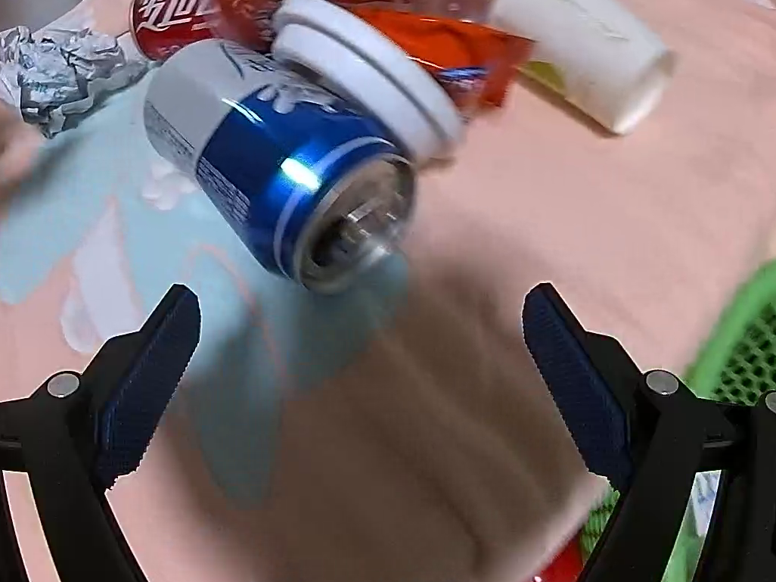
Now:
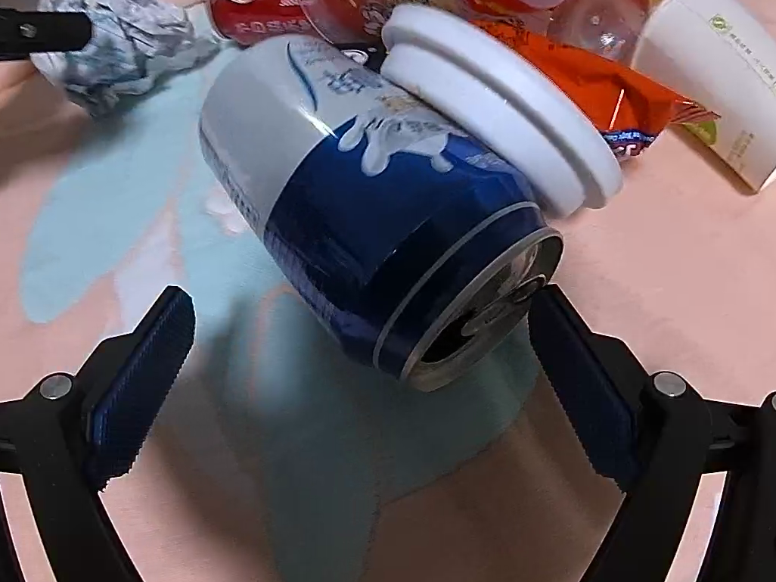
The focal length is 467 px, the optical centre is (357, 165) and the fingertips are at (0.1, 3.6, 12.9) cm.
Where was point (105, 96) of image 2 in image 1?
[54, 116]
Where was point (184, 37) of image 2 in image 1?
[116, 61]
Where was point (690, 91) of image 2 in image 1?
[534, 49]
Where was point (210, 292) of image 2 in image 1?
[148, 256]
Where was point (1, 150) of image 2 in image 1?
out of view
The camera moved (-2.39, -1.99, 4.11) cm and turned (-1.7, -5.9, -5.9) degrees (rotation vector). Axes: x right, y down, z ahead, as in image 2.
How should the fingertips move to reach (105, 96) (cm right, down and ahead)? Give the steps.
In image 1: (54, 116)
Lens distortion: too large to triangulate
Estimated depth ≈ 22.6 cm
Right of the camera ≈ -13.8 cm
Down from the camera ≈ -3.8 cm
Offset = (right, down, depth) − fingertips = (-13.8, -3.8, 22.6) − (0.1, 3.6, 12.9) = (-13.9, -7.4, 9.7) cm
Between the fingers? no
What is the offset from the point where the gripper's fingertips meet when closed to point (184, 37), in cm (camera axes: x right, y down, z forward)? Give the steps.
In image 1: (116, 61)
Lens distortion: too large to triangulate
Estimated depth ≈ 23.7 cm
Right of the camera ≈ -9.6 cm
Down from the camera ≈ -7.0 cm
Offset = (right, down, depth) − fingertips = (-9.6, -7.0, 23.7) − (0.1, 3.6, 12.9) = (-9.7, -10.6, 10.8) cm
Between the fingers? no
